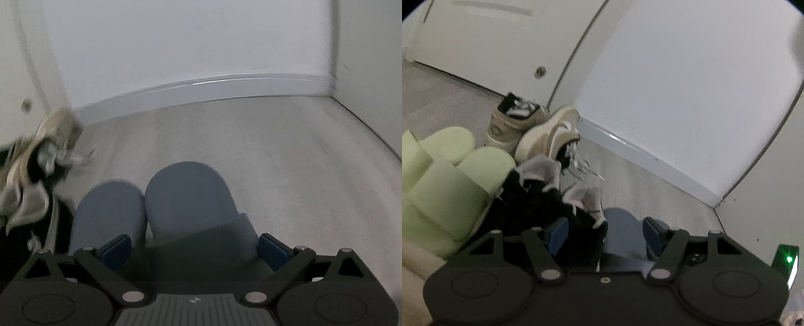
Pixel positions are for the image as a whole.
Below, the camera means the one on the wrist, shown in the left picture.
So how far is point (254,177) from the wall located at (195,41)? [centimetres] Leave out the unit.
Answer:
34.9
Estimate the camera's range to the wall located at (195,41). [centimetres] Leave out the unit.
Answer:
42.1
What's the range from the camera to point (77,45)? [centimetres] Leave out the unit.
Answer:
37.6
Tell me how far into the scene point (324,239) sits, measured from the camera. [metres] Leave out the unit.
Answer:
0.176
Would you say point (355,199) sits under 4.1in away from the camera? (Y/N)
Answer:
N
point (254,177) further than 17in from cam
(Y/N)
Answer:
N
